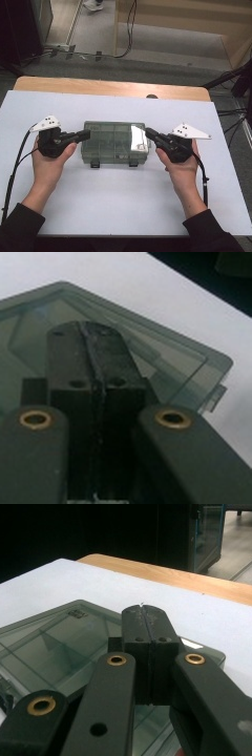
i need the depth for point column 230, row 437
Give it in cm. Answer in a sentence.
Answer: The camera is 33 cm from point column 230, row 437.
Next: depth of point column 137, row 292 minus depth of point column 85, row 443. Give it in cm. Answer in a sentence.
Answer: It's 38 cm farther away.
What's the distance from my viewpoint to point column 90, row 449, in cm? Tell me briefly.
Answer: Around 8 cm.
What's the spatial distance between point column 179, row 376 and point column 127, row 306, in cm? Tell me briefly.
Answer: Roughly 17 cm in a straight line.
